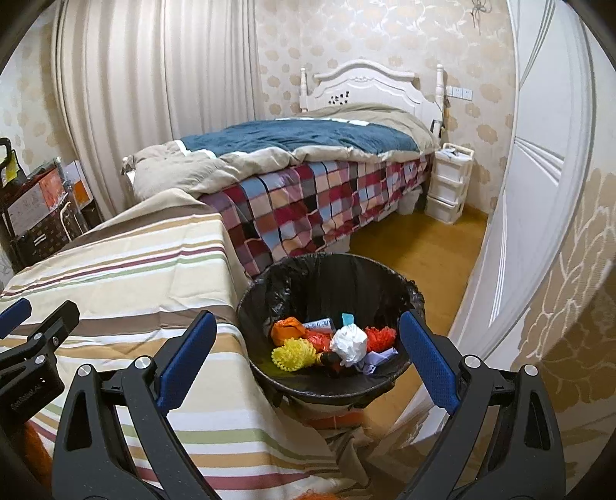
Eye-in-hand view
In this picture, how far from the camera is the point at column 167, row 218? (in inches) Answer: I'd say 16.6 inches.
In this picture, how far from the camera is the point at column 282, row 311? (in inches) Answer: I'd say 15.6 inches.
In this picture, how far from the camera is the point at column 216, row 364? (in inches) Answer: I'd say 7.3 inches.
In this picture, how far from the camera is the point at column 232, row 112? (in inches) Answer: I'd say 81.7 inches.
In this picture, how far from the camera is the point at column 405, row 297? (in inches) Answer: I'd say 13.8 inches.
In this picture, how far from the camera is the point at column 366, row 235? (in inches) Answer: I'd say 59.4 inches.
